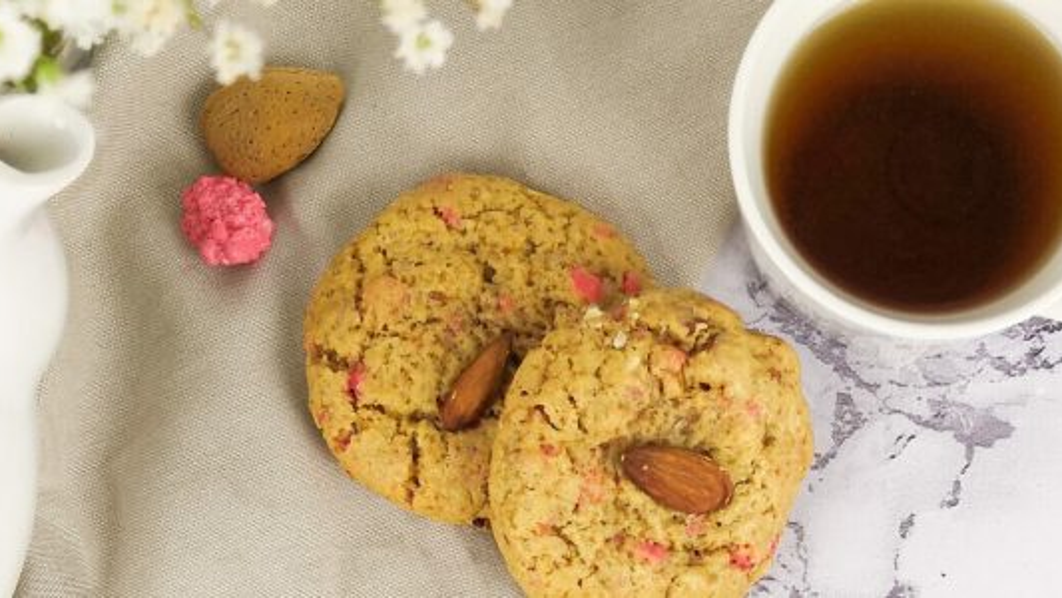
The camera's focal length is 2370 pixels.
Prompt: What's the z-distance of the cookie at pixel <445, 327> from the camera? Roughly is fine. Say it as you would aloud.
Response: Forty-nine centimetres.

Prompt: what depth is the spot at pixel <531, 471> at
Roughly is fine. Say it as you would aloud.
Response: Forty-seven centimetres.

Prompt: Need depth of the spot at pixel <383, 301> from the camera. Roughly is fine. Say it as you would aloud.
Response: Forty-nine centimetres.

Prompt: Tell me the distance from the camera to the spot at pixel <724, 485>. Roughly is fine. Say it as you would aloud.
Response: Forty-seven centimetres.

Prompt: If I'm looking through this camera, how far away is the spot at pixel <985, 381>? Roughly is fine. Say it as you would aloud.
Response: Fifty-five centimetres.

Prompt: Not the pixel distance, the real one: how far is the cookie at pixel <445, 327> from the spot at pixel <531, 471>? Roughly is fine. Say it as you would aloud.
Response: Four centimetres.

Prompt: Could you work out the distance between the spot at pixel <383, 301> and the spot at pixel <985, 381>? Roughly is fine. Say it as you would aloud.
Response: Fifteen centimetres.

